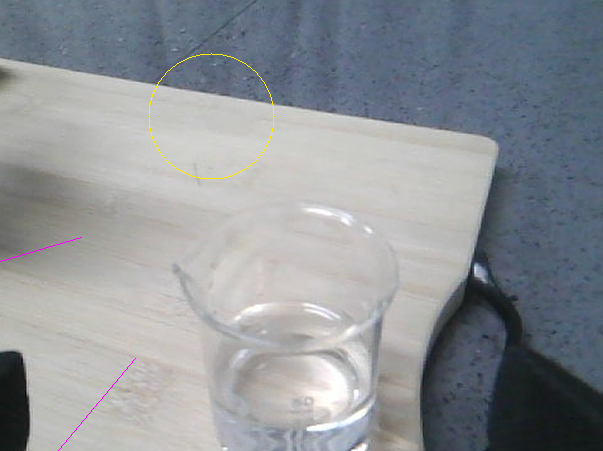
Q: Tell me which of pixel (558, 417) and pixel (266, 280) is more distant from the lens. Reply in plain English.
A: Of pixel (558, 417) and pixel (266, 280), the one with the larger depth is pixel (266, 280).
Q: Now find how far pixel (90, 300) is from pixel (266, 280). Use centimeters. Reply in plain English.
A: From pixel (266, 280) to pixel (90, 300) it is 6.2 centimeters.
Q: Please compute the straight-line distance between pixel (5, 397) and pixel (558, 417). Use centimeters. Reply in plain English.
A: The distance separating pixel (5, 397) and pixel (558, 417) is roughly 8.9 centimeters.
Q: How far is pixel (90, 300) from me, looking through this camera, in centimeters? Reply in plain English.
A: Along the camera's viewing axis, pixel (90, 300) is 21.3 centimeters out.
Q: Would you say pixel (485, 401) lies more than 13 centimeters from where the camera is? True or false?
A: True.
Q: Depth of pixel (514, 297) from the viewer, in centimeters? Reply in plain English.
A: Relative to the camera, pixel (514, 297) sits at a depth of 23.8 centimeters.
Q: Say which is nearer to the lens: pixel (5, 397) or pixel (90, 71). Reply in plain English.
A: Of pixel (5, 397) and pixel (90, 71), the camera is closer to pixel (5, 397).
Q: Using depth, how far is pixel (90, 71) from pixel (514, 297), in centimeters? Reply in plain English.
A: In the real scene, pixel (90, 71) and pixel (514, 297) are separated by 30.8 centimeters, point to point.
